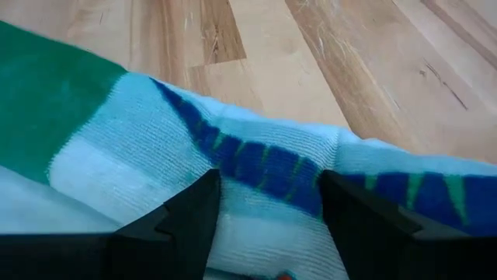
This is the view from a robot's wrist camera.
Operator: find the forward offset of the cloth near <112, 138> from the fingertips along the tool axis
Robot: 0.6 inches
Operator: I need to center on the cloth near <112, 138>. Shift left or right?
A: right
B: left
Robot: B
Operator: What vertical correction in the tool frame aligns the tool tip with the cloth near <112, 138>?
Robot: 0.6 inches up
